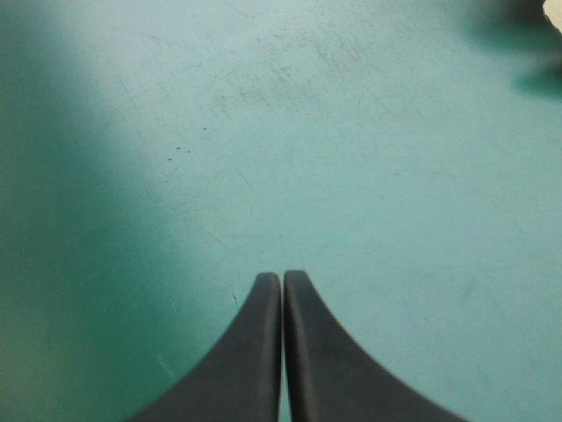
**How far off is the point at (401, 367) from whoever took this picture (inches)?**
Roughly 9.7in from the viewpoint.

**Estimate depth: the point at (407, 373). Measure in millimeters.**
That's 243mm.

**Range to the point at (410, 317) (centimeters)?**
26.2cm or so.

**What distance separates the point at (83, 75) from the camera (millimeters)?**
Maybe 444mm.

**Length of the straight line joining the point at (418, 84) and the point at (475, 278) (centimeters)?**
I'd say 19.2cm.

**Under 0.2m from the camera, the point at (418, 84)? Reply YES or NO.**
NO

